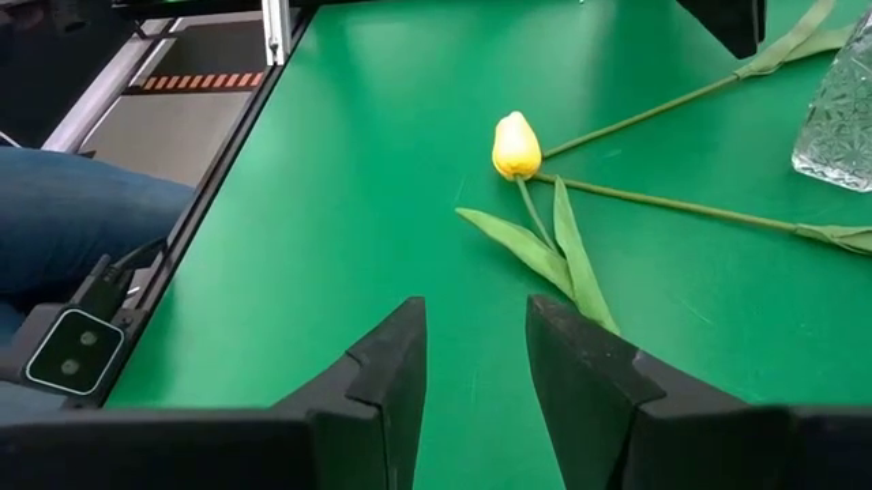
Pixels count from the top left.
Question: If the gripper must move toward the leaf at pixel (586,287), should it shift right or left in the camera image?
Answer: Right

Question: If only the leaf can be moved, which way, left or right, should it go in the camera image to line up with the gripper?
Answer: Left

